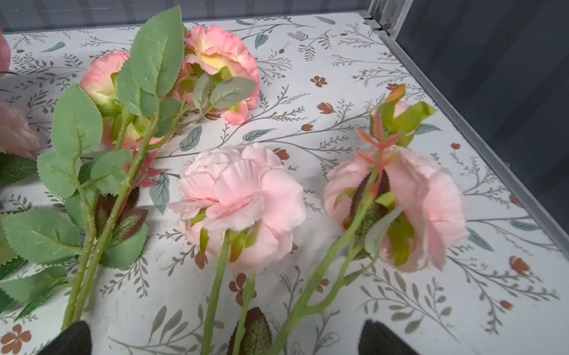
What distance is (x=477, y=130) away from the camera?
34.6 cm

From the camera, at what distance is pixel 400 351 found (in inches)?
3.32

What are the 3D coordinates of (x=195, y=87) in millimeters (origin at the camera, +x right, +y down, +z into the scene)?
(-70, -66, 207)

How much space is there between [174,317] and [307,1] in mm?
434

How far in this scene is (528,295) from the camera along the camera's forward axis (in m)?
0.20

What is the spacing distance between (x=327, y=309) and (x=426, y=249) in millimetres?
60

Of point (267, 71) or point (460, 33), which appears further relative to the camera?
point (460, 33)

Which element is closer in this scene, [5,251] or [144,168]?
[5,251]

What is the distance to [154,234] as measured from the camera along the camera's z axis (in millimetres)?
172

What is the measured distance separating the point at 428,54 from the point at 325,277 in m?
0.34

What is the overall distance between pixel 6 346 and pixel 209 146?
172mm

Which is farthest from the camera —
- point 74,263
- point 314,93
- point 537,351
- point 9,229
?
point 314,93

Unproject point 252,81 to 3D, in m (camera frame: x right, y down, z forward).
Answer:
(-0.026, -0.069, 0.215)

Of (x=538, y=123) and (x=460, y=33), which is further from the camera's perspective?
(x=460, y=33)

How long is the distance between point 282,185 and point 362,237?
0.05m

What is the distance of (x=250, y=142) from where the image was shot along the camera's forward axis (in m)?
0.24

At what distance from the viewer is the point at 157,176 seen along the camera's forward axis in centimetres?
20.0

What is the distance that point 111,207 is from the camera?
16.1 centimetres

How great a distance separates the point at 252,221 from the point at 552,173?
27.8cm

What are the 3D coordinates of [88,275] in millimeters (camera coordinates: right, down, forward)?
(-111, 52, 138)

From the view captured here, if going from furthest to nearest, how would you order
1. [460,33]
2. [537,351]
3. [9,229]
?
[460,33] → [537,351] → [9,229]

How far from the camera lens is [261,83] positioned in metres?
0.29

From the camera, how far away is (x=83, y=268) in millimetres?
138
